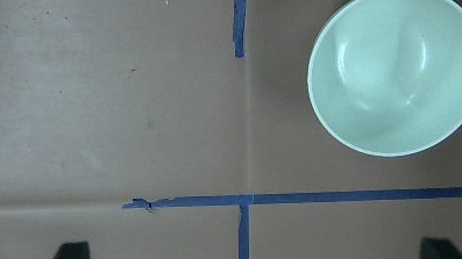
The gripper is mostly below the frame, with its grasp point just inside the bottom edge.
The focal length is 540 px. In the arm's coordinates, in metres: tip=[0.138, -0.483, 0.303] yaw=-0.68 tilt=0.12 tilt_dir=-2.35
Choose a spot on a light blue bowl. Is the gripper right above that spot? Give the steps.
Light blue bowl: pixel (397, 69)
Going straight down, the gripper lands at: (231, 49)
Offset right in the picture ≈ 0.142 m
Offset up in the picture ≈ -0.019 m
Picture right, in the arm's axes = (cos(yaw), sin(yaw)) = (cos(-0.68), sin(-0.68)) = (0.778, -0.629)
Picture up, in the arm's axes = (-sin(yaw), cos(yaw)) = (0.629, 0.778)
Move = offset right * picture right + offset up * picture up = 0.142 * (0.778, -0.629) + (-0.019) * (0.629, 0.778) = (0.099, -0.104) m
New position = tip + move = (0.138, -0.483) + (0.099, -0.104) = (0.237, -0.587) m
Distance to move = sqrt(0.099^2 + (-0.104)^2) = 0.144 m
Lined up (within 0.02 m)? 0.144 >= 0.02, so no
